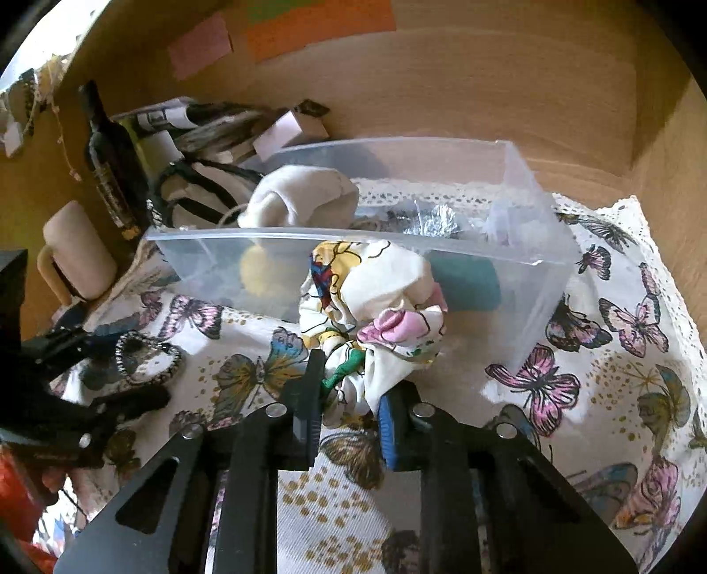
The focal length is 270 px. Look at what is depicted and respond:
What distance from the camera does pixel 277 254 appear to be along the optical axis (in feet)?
0.401

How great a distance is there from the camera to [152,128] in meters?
0.249

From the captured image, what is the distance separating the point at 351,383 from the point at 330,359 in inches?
0.53

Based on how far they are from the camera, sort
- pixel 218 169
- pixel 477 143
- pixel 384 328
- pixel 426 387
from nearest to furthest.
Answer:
pixel 384 328 < pixel 426 387 < pixel 477 143 < pixel 218 169

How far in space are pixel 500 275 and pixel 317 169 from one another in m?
0.116

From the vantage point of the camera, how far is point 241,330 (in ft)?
0.544

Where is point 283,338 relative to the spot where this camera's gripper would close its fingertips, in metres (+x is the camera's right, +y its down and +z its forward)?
(-0.038, -0.010, 0.026)

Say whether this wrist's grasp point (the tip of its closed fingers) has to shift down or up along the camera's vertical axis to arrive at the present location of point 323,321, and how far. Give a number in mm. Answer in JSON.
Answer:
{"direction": "up", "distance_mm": 25}

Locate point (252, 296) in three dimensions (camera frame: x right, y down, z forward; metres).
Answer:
(-0.058, 0.002, 0.162)

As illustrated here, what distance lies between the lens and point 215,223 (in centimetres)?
18.7

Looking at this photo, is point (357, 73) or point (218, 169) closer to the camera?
point (218, 169)

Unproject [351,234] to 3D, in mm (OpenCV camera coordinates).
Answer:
(2, -22, 100)

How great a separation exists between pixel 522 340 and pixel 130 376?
0.254 metres

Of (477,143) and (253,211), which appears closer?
(253,211)

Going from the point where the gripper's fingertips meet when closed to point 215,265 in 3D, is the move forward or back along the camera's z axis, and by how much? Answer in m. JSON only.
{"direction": "forward", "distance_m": 0.025}

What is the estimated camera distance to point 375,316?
0.095 meters

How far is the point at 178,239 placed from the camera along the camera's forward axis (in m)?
0.152

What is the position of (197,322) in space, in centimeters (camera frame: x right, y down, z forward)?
(-11.2, 2.2, 18.1)

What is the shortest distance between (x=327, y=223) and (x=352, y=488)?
0.449ft

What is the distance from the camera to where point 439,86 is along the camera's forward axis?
0.238 m

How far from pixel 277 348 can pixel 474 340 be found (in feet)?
0.352

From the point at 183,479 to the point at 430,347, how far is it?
87 millimetres

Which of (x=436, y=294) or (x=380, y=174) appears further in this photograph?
(x=380, y=174)

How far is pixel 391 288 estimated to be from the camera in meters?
0.089

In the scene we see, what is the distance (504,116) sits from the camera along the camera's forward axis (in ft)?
0.759

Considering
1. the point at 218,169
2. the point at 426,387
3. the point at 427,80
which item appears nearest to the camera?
the point at 426,387

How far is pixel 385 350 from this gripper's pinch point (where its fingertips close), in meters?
0.042
